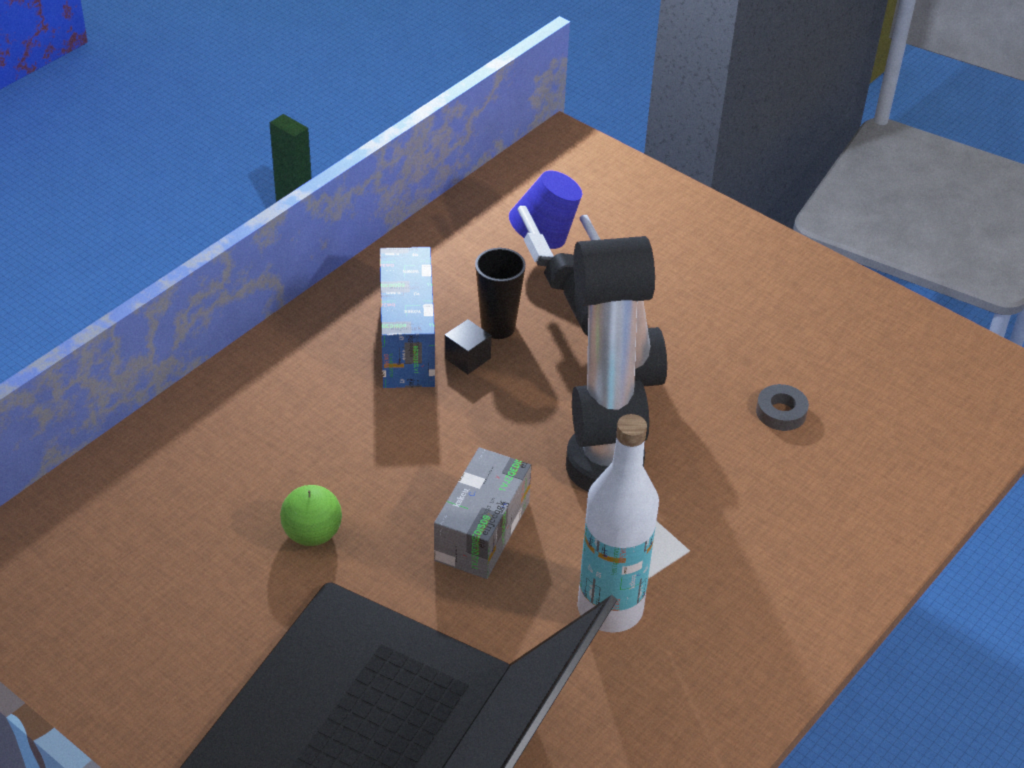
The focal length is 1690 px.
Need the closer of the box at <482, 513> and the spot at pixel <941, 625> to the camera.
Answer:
the box at <482, 513>
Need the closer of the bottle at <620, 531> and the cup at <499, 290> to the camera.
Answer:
the bottle
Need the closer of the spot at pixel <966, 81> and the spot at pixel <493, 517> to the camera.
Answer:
the spot at pixel <493, 517>
